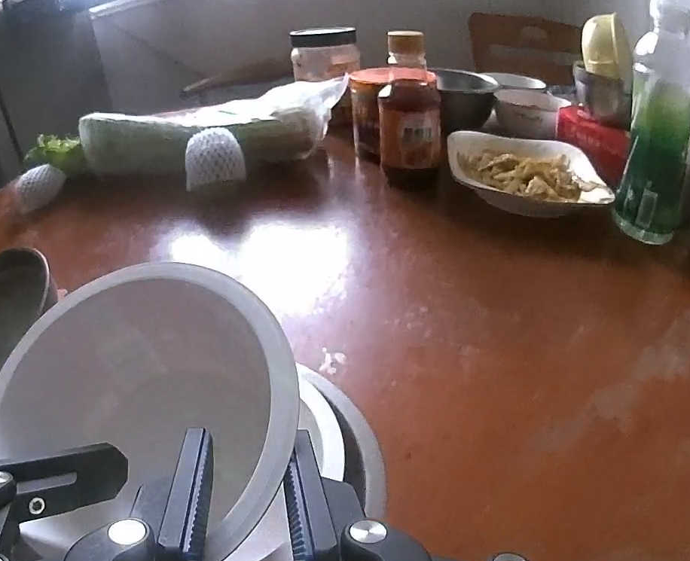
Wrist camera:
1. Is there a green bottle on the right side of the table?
Yes, a green bottle stands on the right side of the table.
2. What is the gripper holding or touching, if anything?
A pale, round bowl
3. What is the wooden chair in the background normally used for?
It is normally used for sitting on.
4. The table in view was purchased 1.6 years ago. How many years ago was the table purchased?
The table was purchased 1.6 years ago.
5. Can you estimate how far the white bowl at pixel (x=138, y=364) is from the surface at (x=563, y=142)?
approximately 51.4 cm
